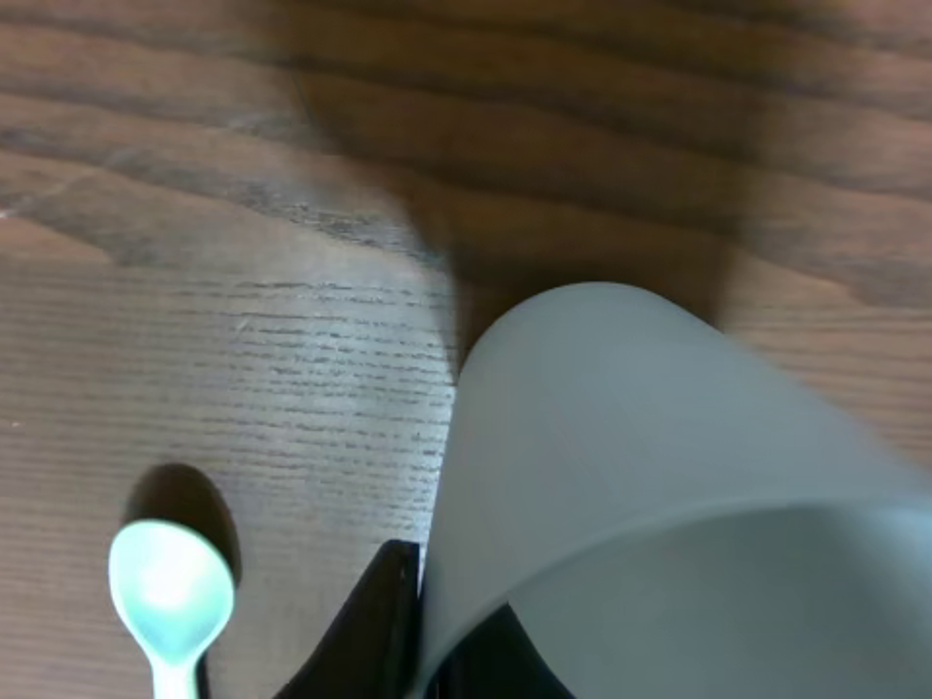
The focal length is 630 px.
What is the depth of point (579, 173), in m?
0.125
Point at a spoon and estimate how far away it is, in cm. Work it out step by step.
Pixel: (169, 575)
Edge pixels: (117, 609), (232, 609)
Size in the image = 232 - 117 = 115 px
Real size ≈ 3.1 cm
Depth = focal length · real size / size in the image = 630 · 3.1 / 115 = 17.0 cm
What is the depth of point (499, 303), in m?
0.139
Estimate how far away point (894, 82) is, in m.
0.116
